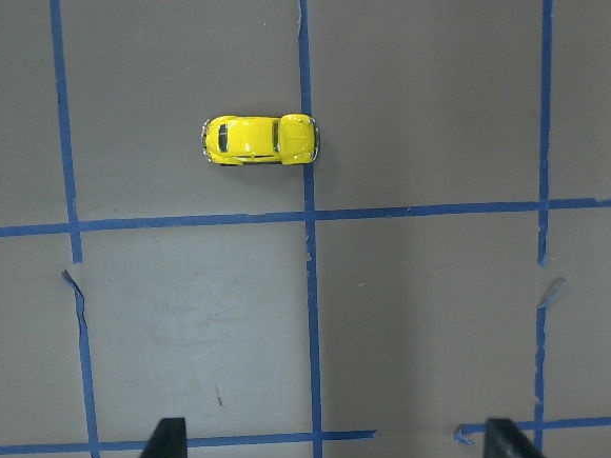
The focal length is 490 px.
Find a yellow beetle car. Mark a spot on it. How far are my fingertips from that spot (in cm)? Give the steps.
Where the fingertips would meet: at (331, 429), depth ≈ 16.0 cm
Yellow beetle car: at (233, 139), depth ≈ 45.6 cm
Forward = object depth - fingertip depth = 45.6 - 16.0 = 29.6 cm
Right of the fingertips ≈ -6.9 cm
Down from the fingertips ≈ -16.5 cm
Total distance = √(forward² + right² + down²) = √(29.6² + (-6.9)² + (-16.5)²) = 34.6 cm
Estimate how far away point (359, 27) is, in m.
0.483
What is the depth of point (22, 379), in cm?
51.8
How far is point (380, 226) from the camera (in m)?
0.506
